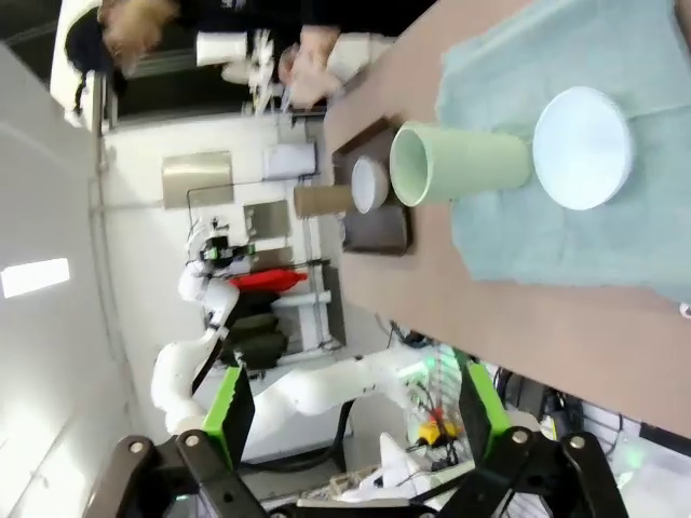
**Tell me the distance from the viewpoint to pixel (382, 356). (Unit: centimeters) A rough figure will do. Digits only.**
107

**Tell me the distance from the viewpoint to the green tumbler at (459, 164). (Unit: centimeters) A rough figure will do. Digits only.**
39

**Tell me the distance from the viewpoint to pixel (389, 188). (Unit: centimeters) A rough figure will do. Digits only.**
81

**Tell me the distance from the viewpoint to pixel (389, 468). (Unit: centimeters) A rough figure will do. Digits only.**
118

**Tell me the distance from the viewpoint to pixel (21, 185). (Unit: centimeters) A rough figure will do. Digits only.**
241

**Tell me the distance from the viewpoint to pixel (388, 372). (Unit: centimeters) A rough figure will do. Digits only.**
104

